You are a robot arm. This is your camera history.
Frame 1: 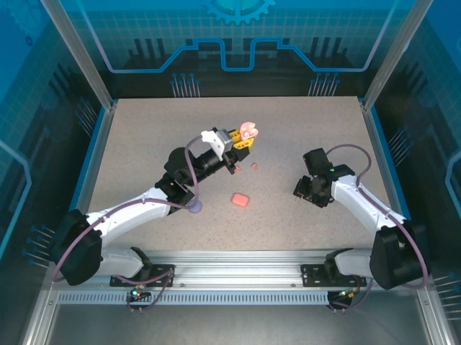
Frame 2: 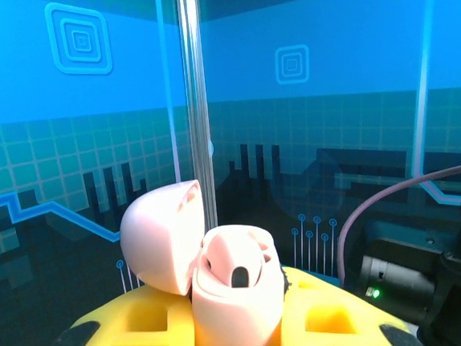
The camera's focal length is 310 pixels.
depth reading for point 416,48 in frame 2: 20.8 inches.
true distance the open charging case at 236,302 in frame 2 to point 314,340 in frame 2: 0.7 inches.
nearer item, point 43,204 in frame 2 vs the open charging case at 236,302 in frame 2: The open charging case at 236,302 in frame 2.
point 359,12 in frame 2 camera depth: 22.3 inches.
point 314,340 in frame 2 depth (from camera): 2.4 inches.
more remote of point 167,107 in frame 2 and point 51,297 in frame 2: Point 167,107 in frame 2.
